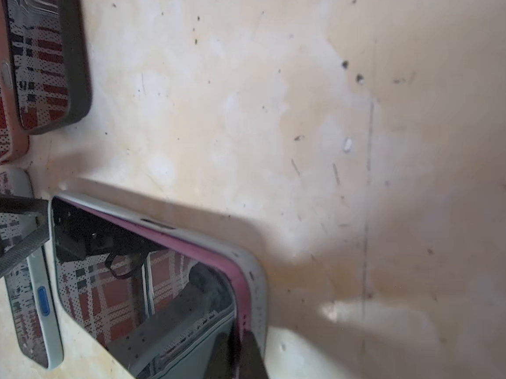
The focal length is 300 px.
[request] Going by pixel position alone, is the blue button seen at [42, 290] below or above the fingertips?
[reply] Above.
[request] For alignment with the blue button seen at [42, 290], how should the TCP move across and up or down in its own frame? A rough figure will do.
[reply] Left 14 centimeters, down 8 centimeters.
